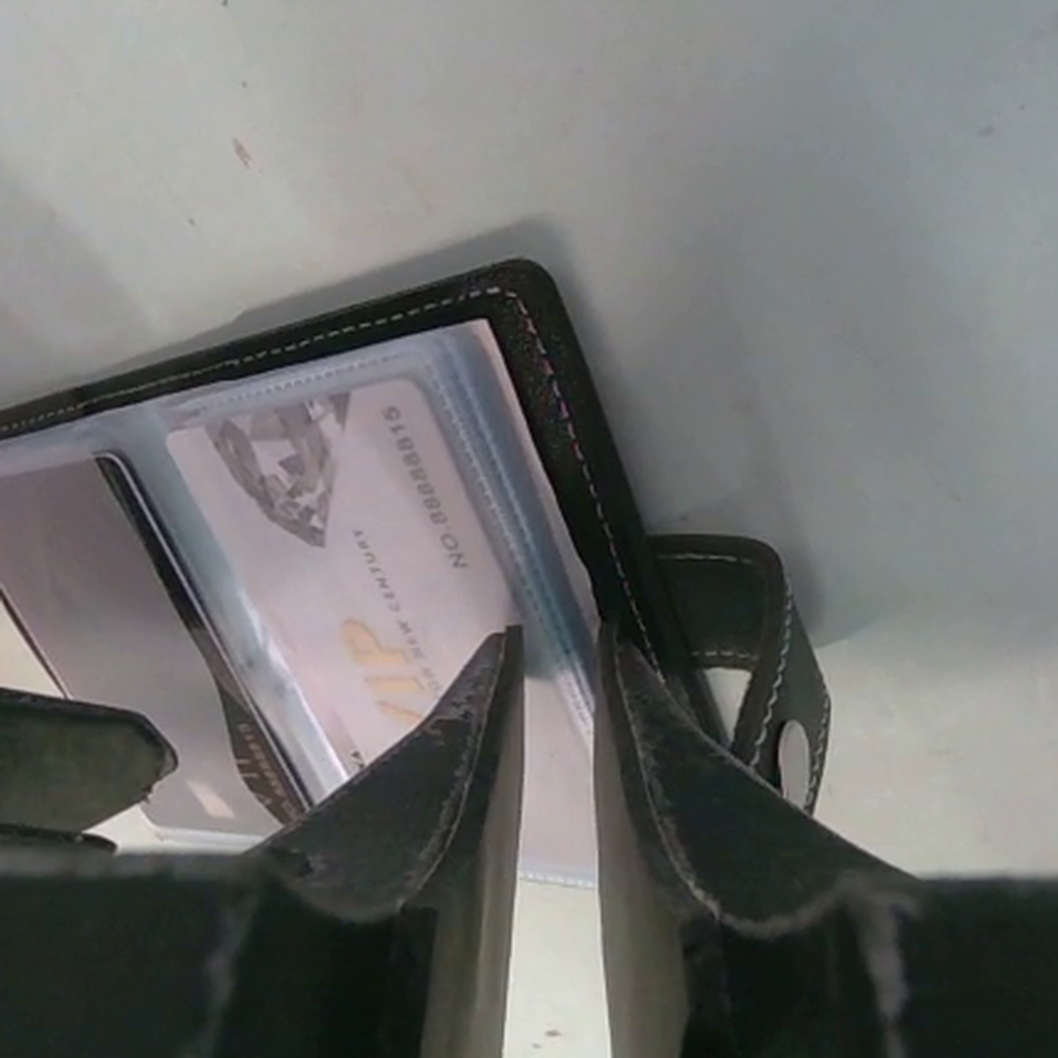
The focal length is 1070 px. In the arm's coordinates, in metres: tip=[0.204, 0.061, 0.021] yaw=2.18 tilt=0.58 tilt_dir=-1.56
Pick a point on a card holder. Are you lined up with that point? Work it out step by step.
Card holder: at (285, 510)
Spot straight below the gripper: (603, 600)
Gap right in the picture ~ -0.049 m
Gap up in the picture ~ 0.008 m
Picture right, in the arm's axes = (cos(yaw), sin(yaw)) = (cos(2.18), sin(2.18)) = (-0.572, 0.820)
Picture up, in the arm's axes = (-sin(yaw), cos(yaw)) = (-0.820, -0.572)
Move = gap right * picture right + gap up * picture up = -0.049 * (-0.572, 0.820) + 0.008 * (-0.820, -0.572) = (0.021, -0.045) m
New position = tip + move = (0.204, 0.061) + (0.021, -0.045) = (0.225, 0.016) m
Distance to move = sqrt(0.021**2 + (-0.045)**2) = 0.050 m
Lined up (within 0.02 m)? 0.050 >= 0.02, so no
